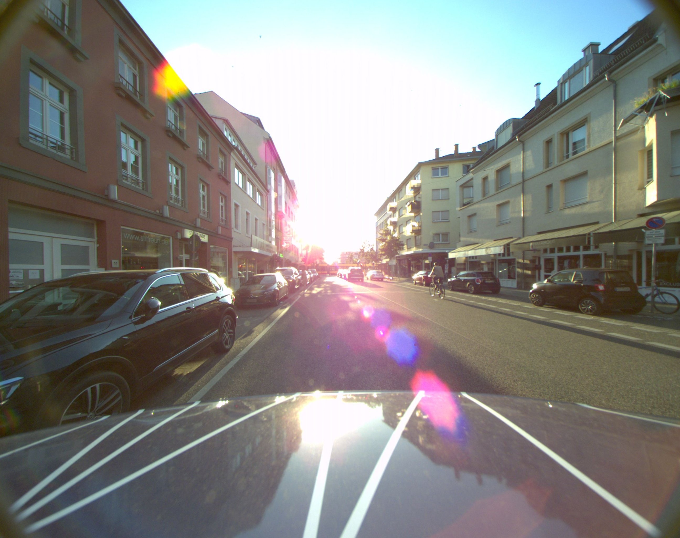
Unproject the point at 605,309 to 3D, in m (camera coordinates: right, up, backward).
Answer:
(8.29, -1.19, -7.49)

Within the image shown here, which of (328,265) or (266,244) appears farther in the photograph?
(328,265)

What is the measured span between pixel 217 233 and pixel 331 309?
8.72m

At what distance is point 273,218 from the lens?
89.1 ft

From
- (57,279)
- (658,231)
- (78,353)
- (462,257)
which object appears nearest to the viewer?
(78,353)

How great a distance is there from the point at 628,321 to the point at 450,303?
17.7ft

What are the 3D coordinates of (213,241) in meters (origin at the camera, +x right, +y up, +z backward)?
(-7.35, 1.76, -13.74)

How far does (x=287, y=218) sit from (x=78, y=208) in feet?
110

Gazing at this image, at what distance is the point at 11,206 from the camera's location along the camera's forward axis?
4995 mm

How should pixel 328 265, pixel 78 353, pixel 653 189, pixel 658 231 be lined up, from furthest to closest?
1. pixel 328 265
2. pixel 653 189
3. pixel 658 231
4. pixel 78 353

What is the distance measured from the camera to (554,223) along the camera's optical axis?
1404 cm

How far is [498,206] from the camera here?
1882 cm

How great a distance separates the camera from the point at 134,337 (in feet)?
8.41

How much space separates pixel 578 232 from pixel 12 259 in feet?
70.2

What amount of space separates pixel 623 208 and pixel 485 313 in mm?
8868

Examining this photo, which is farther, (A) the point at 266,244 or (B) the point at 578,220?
(A) the point at 266,244

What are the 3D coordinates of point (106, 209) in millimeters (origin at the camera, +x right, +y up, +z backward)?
(-7013, 1850, -7127)

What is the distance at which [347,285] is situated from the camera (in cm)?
2295

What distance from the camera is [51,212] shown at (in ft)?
18.8

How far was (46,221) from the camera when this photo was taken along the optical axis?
231 inches

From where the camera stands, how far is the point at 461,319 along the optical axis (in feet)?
25.6

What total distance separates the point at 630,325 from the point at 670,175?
21.1ft

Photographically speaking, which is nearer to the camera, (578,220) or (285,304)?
(285,304)
